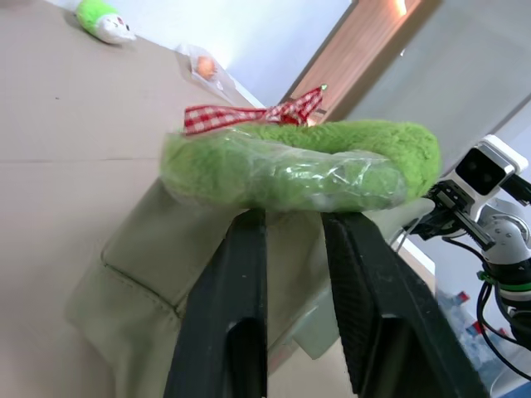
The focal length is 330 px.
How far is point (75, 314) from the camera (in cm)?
15.3
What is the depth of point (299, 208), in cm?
8.1
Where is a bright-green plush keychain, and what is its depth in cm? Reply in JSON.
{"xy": [366, 165], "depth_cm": 8.2}
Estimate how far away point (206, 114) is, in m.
0.102
